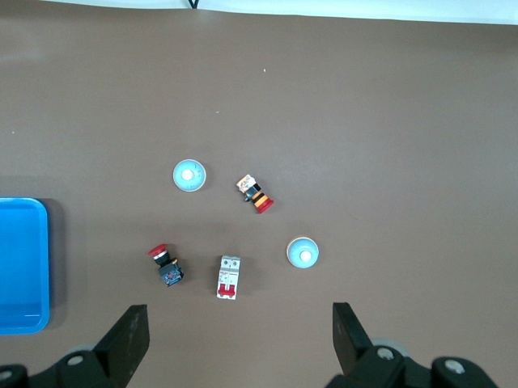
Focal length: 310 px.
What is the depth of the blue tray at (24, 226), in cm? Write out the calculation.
True span ~ 26.0 cm
Opposite edges: (24, 198), (24, 333)
Span in the image = 333 - 198 = 135 px
Distance from the camera = focal length * true span / span in the image = 310 * 26.0 / 135 = 59.7 cm
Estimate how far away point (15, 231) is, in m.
0.61
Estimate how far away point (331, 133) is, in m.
0.64
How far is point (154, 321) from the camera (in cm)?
63.5
